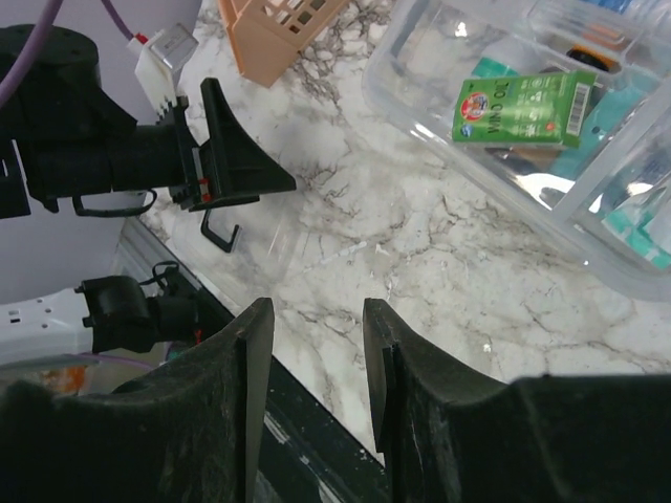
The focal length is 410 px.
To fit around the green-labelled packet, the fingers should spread 33 millimeters.
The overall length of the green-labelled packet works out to 60 millimeters.
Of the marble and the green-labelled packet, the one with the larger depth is the marble.
